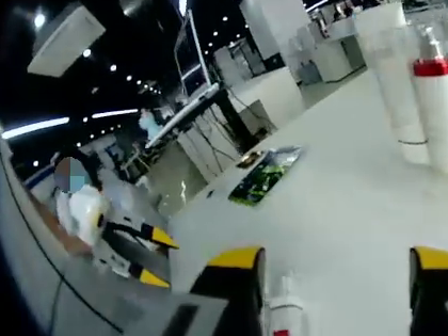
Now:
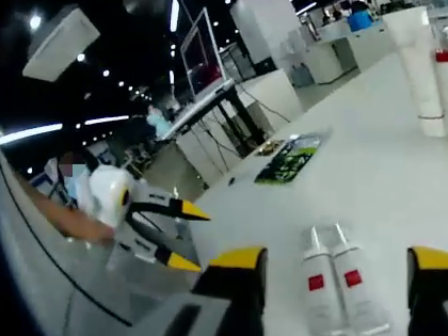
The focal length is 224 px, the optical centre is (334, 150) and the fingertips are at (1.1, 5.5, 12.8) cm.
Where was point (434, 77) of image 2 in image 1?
[415, 94]
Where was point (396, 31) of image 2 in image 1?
[369, 35]
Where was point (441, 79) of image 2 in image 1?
[422, 97]
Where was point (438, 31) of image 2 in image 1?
[418, 35]
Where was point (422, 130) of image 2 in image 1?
[404, 155]
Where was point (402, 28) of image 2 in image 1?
[376, 31]
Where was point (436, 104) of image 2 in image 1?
[418, 126]
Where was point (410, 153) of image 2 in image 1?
[388, 181]
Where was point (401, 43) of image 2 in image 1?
[375, 50]
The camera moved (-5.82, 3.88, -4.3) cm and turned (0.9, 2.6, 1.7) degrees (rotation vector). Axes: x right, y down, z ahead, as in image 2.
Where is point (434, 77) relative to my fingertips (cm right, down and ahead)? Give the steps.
Match in image 1: (415, 94)
Lens distortion: too large to triangulate
Depth ≈ 25.5 cm
Right of the camera ≈ 12.7 cm
Down from the camera ≈ -9.4 cm
From the fingertips = (right, down, depth) − fingertips = (12.7, -9.4, 25.5) − (1.1, 5.5, 12.8) = (11.6, -14.9, 12.7) cm
Between the fingers? no
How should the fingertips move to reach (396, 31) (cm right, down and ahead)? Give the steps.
Match in image 1: (369, 35)
Lens distortion: too large to triangulate
Depth ≈ 24.9 cm
Right of the camera ≈ 7.8 cm
Down from the camera ≈ -15.2 cm
From the fingertips = (right, down, depth) − fingertips = (7.8, -15.2, 24.9) − (1.1, 5.5, 12.8) = (6.7, -20.7, 12.1) cm
Between the fingers? no
